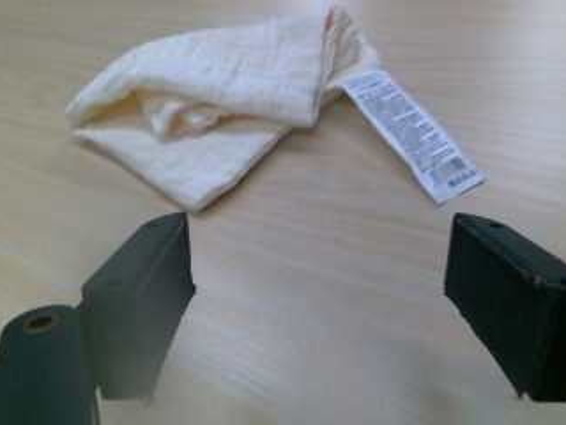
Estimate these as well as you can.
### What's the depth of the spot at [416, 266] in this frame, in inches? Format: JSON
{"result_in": 5.8}

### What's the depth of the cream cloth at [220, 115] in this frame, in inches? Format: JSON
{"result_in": 8.3}

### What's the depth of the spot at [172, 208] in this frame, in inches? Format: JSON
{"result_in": 7.3}

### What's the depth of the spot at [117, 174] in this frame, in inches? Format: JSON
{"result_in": 8.2}

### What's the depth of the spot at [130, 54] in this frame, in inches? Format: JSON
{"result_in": 8.8}

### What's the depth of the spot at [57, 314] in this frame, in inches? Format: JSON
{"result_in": 2.6}

